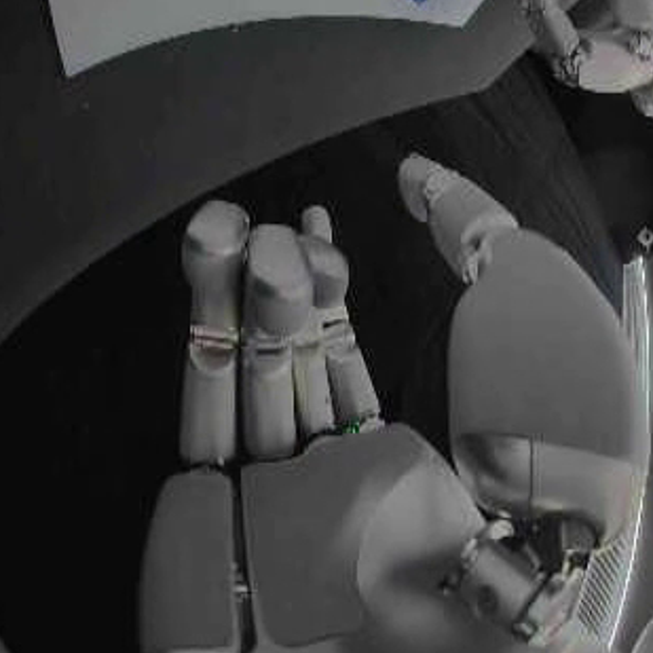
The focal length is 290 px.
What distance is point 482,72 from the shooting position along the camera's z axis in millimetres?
449

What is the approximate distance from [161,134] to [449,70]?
1.464ft

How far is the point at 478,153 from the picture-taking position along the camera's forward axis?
1.14 metres

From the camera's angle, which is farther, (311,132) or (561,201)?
(561,201)

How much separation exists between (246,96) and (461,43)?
1.096 ft

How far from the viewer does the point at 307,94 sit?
238mm

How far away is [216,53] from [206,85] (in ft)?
0.08

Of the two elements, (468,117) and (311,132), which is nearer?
(311,132)

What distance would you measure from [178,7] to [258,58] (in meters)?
0.08

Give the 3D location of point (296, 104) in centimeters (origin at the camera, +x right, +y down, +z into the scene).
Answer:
(-3.6, -17.2, 24.3)

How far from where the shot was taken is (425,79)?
34.7 centimetres

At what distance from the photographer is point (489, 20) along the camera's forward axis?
0.25m

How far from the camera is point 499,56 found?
0.40m

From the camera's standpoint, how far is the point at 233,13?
0.380ft

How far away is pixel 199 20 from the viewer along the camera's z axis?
108mm

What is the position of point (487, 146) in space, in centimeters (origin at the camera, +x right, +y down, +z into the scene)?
(81.4, -73.2, 116.2)

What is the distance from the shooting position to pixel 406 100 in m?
0.38

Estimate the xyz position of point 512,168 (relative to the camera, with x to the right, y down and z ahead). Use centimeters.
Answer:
(100.8, -67.9, 120.9)

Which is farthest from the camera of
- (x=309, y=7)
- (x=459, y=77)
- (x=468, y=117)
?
(x=468, y=117)

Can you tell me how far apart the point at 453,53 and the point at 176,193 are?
408mm

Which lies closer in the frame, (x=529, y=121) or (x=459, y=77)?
(x=459, y=77)

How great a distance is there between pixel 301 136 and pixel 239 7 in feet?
0.65

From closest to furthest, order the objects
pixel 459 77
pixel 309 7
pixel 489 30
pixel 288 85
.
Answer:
pixel 309 7 < pixel 288 85 < pixel 489 30 < pixel 459 77
